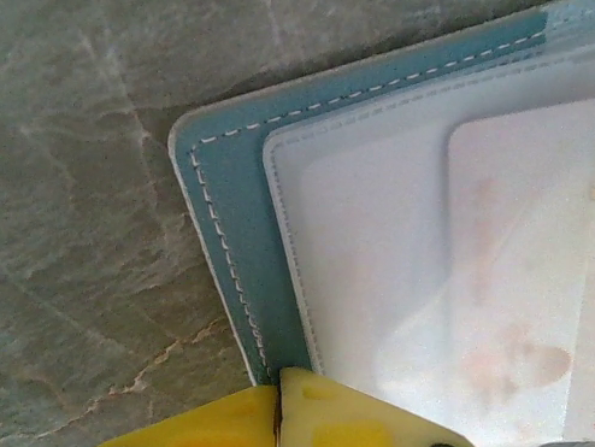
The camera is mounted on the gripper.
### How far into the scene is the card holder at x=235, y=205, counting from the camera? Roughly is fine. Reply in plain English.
Looks like 7 centimetres.

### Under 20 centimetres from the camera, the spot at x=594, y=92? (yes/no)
yes

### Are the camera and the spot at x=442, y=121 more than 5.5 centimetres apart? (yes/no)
yes

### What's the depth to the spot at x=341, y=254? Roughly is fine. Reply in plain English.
8 centimetres from the camera.

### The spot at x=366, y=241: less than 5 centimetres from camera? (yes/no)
no

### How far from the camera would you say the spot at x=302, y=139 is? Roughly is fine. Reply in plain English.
About 7 centimetres.

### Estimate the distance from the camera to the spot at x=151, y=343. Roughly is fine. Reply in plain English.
8 centimetres, roughly.

